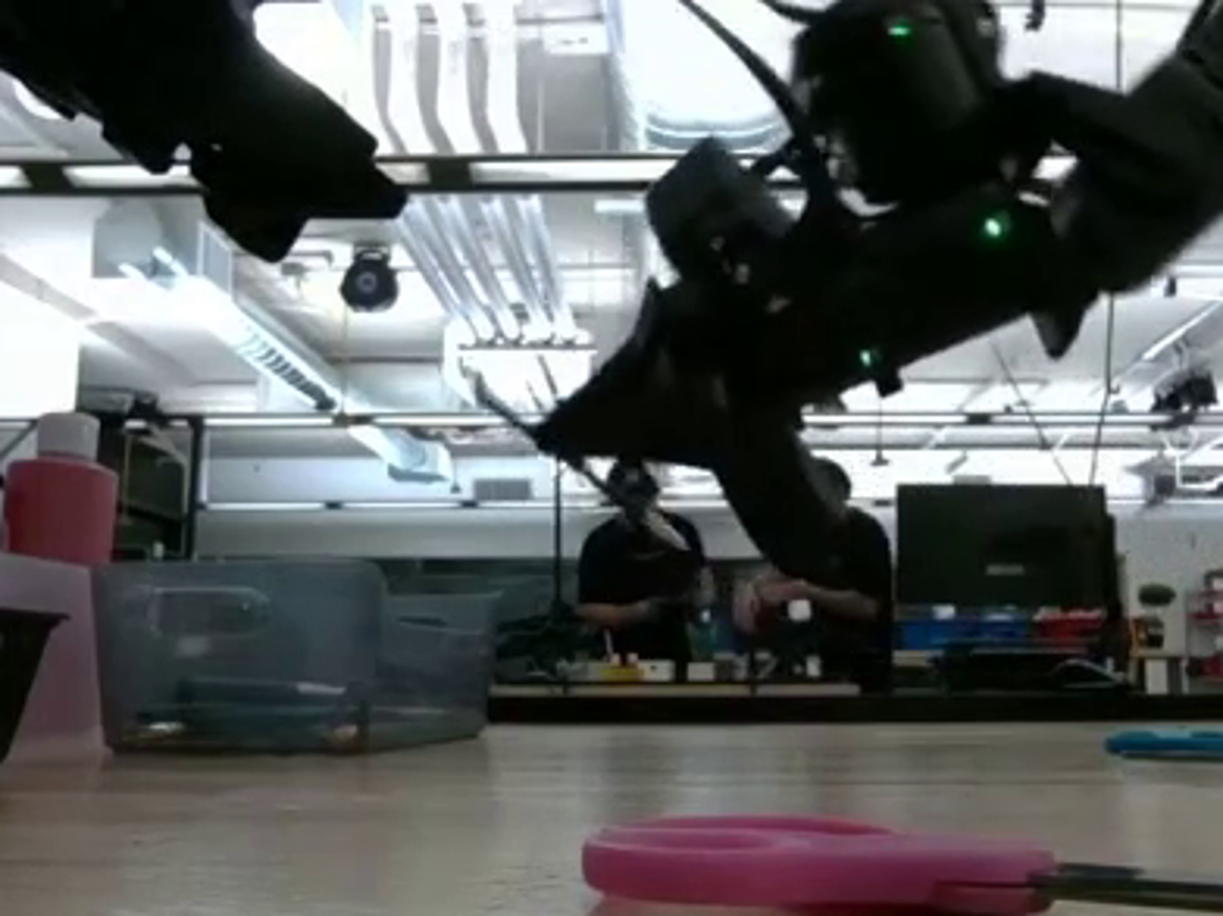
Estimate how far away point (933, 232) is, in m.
0.373
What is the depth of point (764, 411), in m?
0.352
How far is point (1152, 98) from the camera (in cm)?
35.9
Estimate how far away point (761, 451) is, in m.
0.337
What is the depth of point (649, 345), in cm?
41.2
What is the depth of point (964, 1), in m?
0.398
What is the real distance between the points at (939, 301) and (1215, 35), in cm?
14.5
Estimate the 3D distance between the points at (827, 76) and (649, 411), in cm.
14.6
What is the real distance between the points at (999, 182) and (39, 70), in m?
0.343
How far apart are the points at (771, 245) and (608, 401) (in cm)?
11.9
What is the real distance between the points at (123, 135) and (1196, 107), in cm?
38.5
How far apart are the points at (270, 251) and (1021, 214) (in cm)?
31.0
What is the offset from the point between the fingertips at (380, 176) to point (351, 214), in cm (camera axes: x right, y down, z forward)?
-1.7, 0.5, 2.3
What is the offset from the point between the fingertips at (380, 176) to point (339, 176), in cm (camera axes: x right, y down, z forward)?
-2.1, -0.8, 2.1
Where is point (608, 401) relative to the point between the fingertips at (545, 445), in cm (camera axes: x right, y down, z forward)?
2.7, -1.8, -0.6
